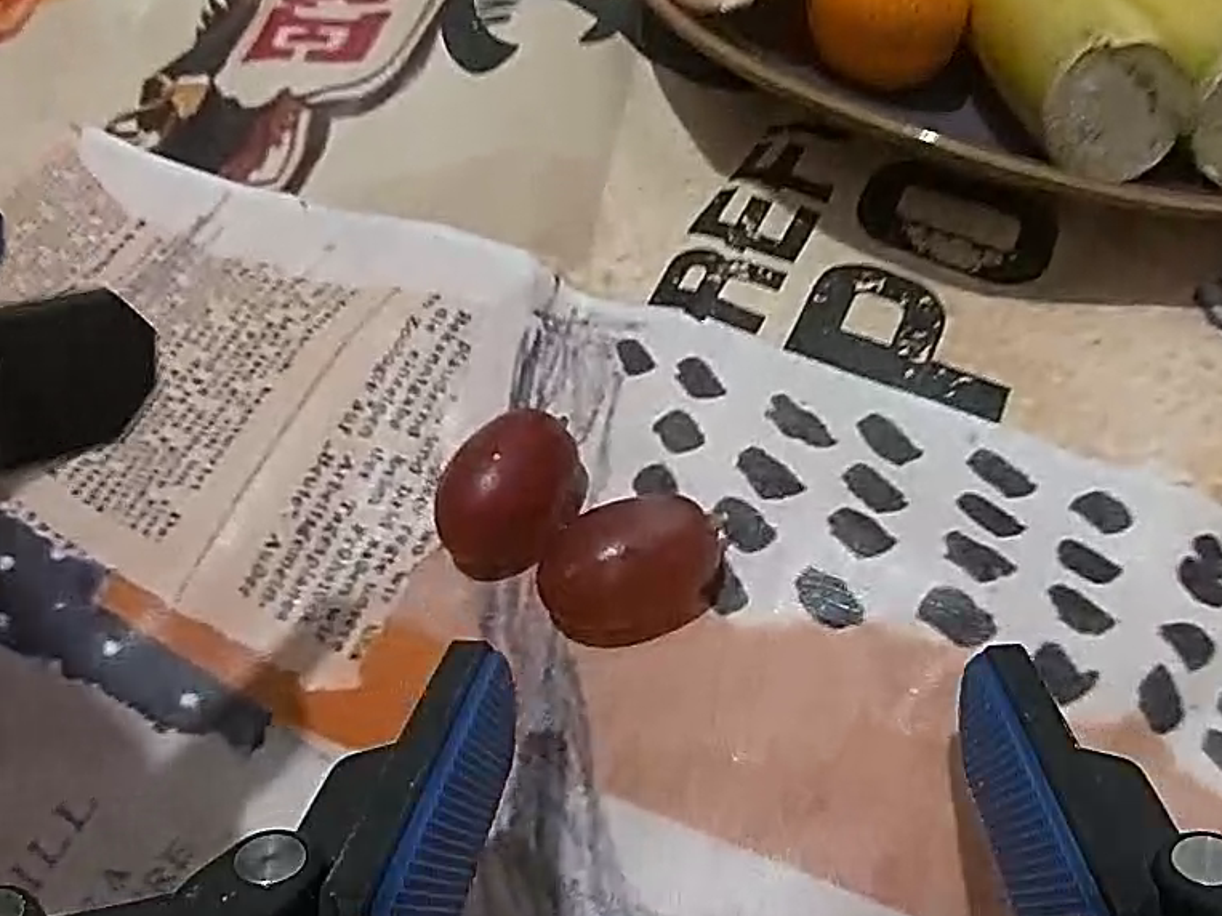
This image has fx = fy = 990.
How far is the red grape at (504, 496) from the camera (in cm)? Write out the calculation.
Physical size ≈ 2.8 cm
Edges: (453, 557), (563, 427)
Size in the image = √((563 - 453)² + (557 - 427)²) = 170 px
Depth = focal length × physical size / size in the image = 990 × 2.8 / 170 = 16.3 cm
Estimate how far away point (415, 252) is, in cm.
19.5
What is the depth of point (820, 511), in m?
0.161
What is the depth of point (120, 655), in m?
0.144
